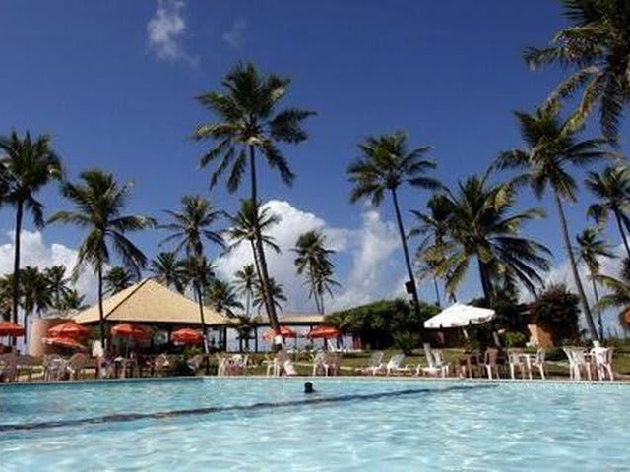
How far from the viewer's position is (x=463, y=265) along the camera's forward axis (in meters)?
30.9

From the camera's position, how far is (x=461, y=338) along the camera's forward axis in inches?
1861

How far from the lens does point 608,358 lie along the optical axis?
16988 mm

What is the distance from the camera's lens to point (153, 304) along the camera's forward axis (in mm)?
37984

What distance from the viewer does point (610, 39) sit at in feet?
62.9

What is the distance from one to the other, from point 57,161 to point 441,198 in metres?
19.7

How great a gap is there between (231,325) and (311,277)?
16118 millimetres

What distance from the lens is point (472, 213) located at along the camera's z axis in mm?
30723

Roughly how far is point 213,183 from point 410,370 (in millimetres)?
12550

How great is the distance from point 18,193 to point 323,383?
19.1 m

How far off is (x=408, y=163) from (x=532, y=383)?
1564 centimetres

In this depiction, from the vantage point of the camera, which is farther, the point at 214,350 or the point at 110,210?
the point at 214,350

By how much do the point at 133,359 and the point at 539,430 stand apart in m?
18.7

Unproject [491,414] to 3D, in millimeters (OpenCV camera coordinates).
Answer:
(3239, 3275, 11683)

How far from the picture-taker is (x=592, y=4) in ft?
63.4

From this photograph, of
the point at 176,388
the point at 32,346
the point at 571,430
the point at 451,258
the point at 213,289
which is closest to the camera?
the point at 571,430

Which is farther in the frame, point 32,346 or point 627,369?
point 32,346

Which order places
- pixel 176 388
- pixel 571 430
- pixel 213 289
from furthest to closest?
pixel 213 289 > pixel 176 388 > pixel 571 430

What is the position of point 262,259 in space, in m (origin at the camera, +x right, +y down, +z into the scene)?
(-2.18, 0.96, 26.46)

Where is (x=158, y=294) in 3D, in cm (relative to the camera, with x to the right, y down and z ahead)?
(-966, 363, 3948)

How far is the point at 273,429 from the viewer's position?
10.4 m

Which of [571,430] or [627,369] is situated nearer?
[571,430]

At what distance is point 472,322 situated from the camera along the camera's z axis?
20414 millimetres
